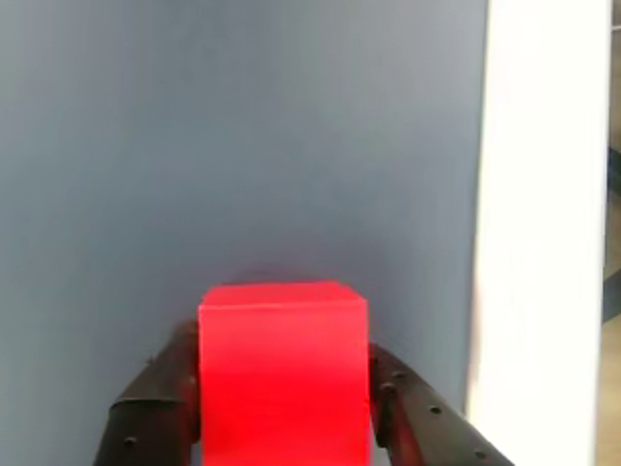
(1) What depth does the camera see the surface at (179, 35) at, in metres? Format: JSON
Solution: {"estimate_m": 0.158}
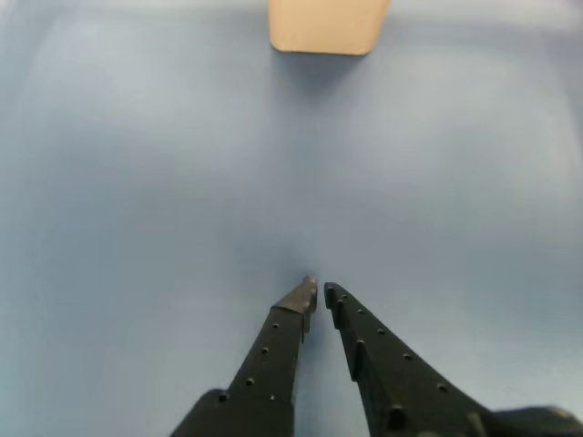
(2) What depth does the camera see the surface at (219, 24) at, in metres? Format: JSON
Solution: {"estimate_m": 0.180}
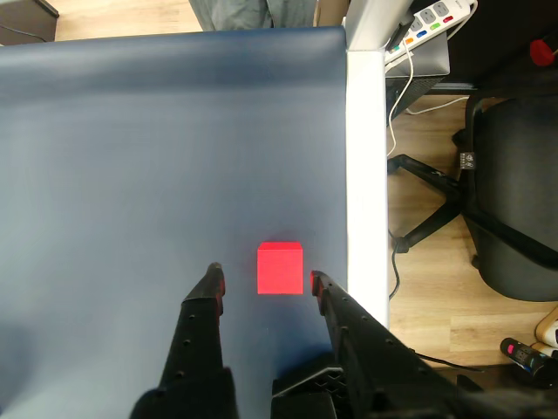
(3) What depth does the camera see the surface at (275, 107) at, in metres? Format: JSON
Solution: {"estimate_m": 0.239}
